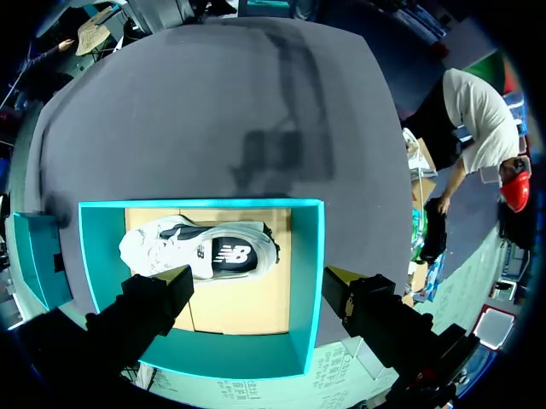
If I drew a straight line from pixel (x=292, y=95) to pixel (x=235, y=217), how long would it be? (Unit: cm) approx 28.8 centimeters
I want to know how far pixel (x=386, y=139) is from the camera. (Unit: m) I'd say 0.366 meters.
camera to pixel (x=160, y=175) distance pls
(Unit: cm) Estimated at 32.0 centimeters.
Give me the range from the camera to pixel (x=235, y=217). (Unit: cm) Pixel (x=235, y=217) sits about 32.8 centimeters away.
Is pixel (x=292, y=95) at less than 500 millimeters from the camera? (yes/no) yes
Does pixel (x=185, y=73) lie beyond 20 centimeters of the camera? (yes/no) yes
